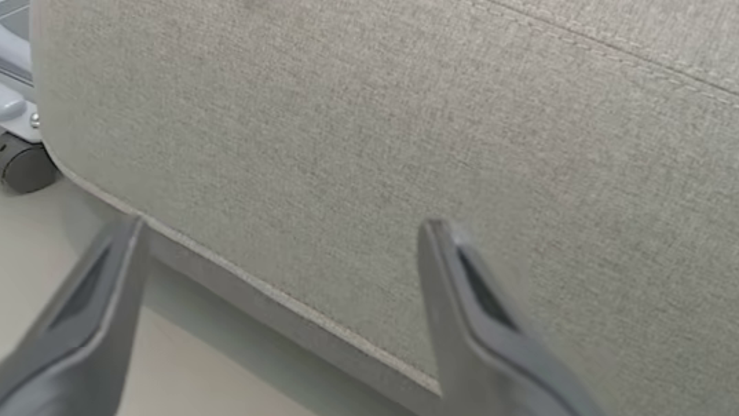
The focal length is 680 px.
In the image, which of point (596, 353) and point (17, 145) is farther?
point (17, 145)

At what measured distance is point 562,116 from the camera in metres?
0.30

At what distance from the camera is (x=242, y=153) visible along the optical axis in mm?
372

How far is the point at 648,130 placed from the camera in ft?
0.97

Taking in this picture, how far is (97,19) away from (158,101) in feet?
0.20

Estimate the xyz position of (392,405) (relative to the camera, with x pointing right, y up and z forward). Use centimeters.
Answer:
(1.7, -15.0, 52.3)

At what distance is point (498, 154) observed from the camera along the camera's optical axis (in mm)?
315

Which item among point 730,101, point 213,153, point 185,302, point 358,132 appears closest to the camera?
point 730,101

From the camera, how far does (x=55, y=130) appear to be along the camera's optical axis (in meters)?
0.45

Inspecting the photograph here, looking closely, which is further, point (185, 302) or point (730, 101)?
point (185, 302)

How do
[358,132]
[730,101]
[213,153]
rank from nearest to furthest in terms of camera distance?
1. [730,101]
2. [358,132]
3. [213,153]

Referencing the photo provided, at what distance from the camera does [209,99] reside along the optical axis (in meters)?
0.36

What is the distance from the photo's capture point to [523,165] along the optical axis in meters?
0.31

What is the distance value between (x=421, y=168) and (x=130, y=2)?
18.7 cm

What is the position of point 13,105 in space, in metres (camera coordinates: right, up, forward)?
(-0.328, 0.095, 0.585)

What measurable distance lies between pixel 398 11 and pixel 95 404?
26.8 centimetres

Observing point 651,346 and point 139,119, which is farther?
point 139,119

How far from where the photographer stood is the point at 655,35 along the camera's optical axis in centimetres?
30.2

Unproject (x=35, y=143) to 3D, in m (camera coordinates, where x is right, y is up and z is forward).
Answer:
(-0.304, 0.059, 0.581)

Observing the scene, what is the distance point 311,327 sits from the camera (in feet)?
1.44

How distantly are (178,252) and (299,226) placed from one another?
0.13 meters

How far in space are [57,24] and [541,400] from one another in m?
0.41

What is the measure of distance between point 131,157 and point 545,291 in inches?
10.20
